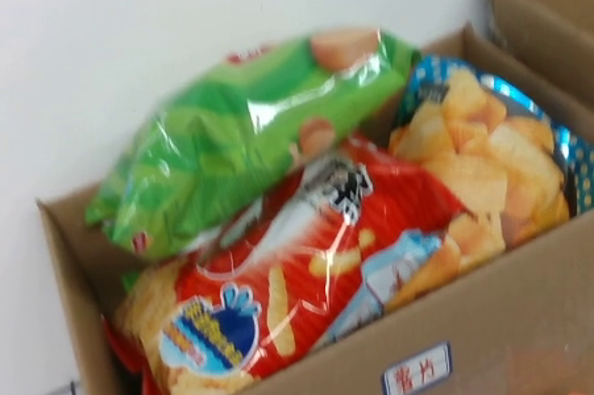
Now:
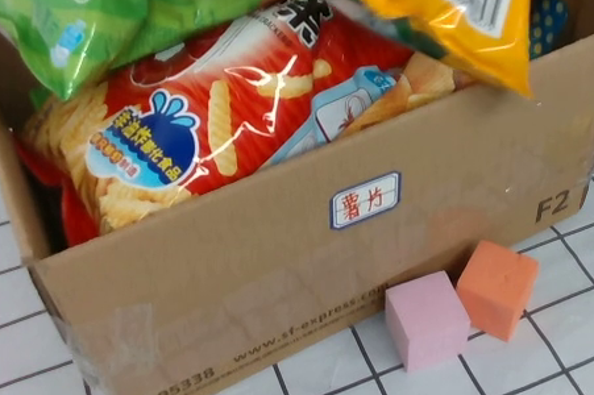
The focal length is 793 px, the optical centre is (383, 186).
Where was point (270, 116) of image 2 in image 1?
[323, 293]
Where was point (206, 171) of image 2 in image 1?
[265, 354]
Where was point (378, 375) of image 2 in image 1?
out of view
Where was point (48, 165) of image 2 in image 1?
[132, 351]
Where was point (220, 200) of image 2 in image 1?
[274, 388]
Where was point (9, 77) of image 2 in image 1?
[100, 267]
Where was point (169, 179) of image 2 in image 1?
[232, 365]
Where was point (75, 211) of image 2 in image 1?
out of view
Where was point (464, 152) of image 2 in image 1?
[514, 314]
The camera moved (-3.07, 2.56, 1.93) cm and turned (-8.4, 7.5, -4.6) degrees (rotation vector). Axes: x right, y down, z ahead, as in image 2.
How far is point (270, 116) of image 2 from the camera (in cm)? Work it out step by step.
Same point in image 1: (323, 293)
Lens distortion: small
With the camera's turn undone = (323, 293) rotated by (8.4, -7.5, 4.6) degrees = (214, 168)
Parallax in x = 214 - 270 = -56 px
Pixels from centre = 214 - 383 = -169 px
Depth = (focal length * move right - pixels from centre * move ahead) / parallax = (793 * (-3.07) - (-169) * 1.93) / (-56) = (-2434.51 - (-326.17)) / (-56) = -2108.34 / (-56) = 37.6 cm
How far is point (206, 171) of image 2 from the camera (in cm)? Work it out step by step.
Same point in image 1: (265, 354)
Lens distortion: small
With the camera's turn undone = (265, 354) rotated by (8.4, -7.5, 4.6) degrees = (151, 224)
Parallax in x = 151 - 206 = -55 px
Pixels from centre = 151 - 383 = -232 px
Depth = (focal length * move right - pixels from centre * move ahead) / parallax = (793 * (-3.07) - (-232) * 1.93) / (-55) = (-2434.51 - (-447.76)) / (-55) = -1986.75 / (-55) = 36.1 cm
